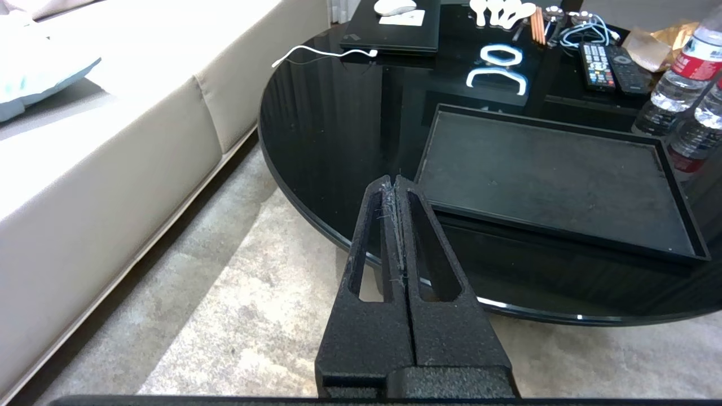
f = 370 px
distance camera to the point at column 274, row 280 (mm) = 935
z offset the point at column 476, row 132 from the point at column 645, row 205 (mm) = 116
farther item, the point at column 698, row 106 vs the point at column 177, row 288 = point at column 177, row 288
